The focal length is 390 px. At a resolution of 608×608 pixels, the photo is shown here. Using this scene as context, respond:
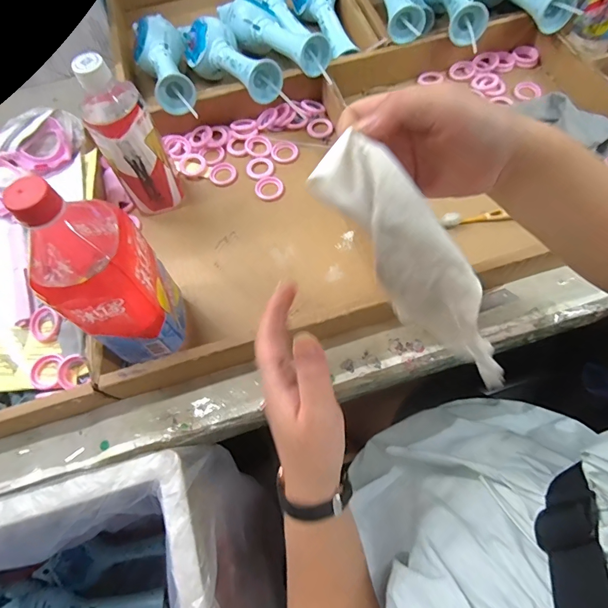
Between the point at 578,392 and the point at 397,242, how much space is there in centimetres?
89.7

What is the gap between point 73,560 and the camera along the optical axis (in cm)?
63.2

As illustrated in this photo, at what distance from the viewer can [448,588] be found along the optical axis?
0.780 ft

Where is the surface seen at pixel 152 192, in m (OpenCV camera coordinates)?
(-0.185, -0.136, 0.483)

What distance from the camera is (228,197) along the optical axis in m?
0.52

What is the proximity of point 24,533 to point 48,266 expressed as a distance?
25.0 centimetres

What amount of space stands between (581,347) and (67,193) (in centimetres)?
102.7

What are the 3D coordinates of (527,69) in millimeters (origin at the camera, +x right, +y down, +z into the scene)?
(340, -358, 602)

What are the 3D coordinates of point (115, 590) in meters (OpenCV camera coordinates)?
(-0.304, 0.462, 0.636)

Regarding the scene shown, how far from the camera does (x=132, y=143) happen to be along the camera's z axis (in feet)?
1.39

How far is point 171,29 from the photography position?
0.59 metres

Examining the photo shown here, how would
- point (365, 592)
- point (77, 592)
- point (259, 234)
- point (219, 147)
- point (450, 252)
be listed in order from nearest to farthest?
point (450, 252)
point (365, 592)
point (259, 234)
point (219, 147)
point (77, 592)

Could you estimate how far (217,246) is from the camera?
494mm

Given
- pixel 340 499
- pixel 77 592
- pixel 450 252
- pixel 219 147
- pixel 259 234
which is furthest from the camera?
pixel 77 592

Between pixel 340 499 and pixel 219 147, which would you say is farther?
pixel 219 147

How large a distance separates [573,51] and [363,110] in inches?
19.75

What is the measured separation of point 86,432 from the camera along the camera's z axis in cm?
40.6

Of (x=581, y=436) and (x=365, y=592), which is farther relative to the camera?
(x=581, y=436)

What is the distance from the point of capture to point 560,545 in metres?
0.23

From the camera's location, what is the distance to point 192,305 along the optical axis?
459 millimetres

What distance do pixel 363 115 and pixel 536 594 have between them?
298 millimetres

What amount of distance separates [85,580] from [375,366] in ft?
1.98

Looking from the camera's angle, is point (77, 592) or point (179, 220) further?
point (77, 592)
